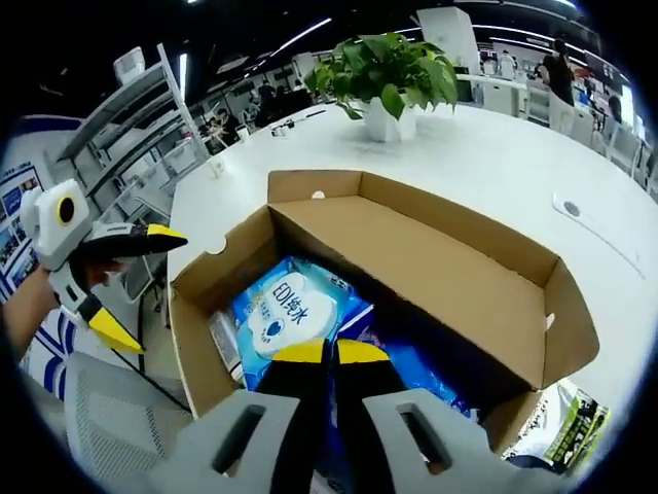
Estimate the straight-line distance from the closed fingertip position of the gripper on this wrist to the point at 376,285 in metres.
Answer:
0.035

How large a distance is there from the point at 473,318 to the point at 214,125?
591.4 cm

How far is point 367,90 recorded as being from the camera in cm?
38.0

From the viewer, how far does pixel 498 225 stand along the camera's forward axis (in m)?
0.177

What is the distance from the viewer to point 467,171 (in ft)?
1.082

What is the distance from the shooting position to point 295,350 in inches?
3.69

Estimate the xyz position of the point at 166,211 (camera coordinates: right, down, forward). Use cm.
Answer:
(-70.6, -13.7, 73.0)

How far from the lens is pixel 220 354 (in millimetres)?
186

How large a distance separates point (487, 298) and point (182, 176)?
2199 mm

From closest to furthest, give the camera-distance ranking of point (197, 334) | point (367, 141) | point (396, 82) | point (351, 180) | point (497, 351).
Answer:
point (497, 351) → point (197, 334) → point (351, 180) → point (396, 82) → point (367, 141)

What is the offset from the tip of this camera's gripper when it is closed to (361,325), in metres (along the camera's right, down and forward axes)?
(0.008, -0.003, 0.002)

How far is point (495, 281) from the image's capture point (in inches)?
5.70

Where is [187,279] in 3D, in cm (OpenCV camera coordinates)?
(-16.2, 4.1, 20.6)

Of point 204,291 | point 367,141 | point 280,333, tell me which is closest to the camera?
point 280,333

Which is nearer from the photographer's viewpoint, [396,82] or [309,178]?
[309,178]

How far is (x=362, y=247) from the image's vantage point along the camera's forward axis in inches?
6.58

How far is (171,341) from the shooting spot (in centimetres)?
118.0

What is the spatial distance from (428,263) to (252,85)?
6.666 meters

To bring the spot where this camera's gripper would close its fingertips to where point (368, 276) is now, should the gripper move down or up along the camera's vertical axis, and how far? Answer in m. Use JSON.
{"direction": "up", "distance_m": 0.034}

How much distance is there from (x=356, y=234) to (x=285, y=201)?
4.30 inches

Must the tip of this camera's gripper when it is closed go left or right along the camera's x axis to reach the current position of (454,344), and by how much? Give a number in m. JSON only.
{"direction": "right", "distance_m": 0.058}

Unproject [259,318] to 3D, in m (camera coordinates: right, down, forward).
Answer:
(-0.062, 0.066, 0.176)

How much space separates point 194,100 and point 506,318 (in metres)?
6.669

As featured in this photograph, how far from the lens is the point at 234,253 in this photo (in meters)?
0.234

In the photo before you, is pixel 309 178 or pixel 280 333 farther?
pixel 309 178

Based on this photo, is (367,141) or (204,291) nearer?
(204,291)

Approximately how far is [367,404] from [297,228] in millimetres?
166
